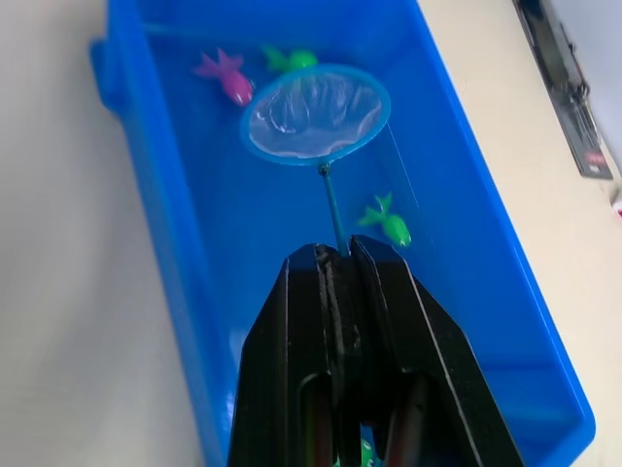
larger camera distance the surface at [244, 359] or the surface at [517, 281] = surface at [517, 281]
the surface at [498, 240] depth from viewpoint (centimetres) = 23.1
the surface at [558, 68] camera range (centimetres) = 53.2
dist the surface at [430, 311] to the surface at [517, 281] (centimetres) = 19.2
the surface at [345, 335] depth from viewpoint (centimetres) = 6.4
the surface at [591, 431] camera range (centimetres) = 20.1
